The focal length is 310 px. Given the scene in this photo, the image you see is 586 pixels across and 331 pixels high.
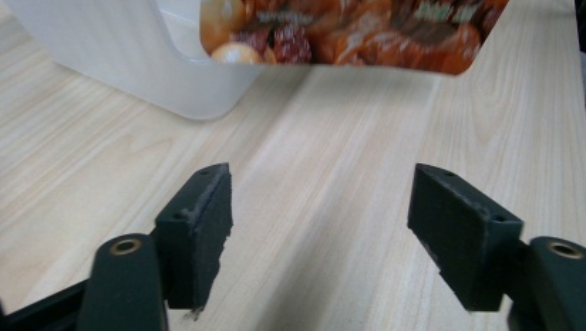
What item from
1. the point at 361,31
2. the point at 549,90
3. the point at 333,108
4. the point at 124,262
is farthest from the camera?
the point at 549,90

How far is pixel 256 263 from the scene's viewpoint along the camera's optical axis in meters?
0.142

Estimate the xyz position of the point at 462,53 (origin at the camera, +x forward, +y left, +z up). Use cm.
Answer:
(15.5, -8.6, 5.7)

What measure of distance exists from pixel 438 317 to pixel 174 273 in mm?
121

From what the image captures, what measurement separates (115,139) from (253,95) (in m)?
0.085

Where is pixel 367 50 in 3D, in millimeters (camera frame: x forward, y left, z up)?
(150, -36, 56)

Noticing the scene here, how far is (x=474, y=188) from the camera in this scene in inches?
3.17

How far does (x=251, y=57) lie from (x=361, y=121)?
87 millimetres

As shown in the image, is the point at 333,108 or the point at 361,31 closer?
the point at 361,31

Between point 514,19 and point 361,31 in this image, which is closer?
point 361,31

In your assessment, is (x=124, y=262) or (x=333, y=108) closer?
(x=124, y=262)

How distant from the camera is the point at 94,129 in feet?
0.571

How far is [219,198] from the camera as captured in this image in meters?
0.087

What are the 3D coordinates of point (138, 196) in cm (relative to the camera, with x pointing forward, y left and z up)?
(15.4, 7.7, -1.6)

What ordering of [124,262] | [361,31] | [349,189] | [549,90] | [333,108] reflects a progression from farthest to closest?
[549,90] → [333,108] → [349,189] → [361,31] → [124,262]

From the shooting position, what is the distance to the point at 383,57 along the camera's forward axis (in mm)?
154

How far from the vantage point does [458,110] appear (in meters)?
0.213

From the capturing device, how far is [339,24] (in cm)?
14.1

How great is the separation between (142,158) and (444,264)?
5.96 inches

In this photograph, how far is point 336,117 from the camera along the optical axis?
7.77 inches

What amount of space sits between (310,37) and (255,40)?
0.025m

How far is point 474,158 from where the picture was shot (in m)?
0.190

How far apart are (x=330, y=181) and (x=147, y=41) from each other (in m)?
0.111
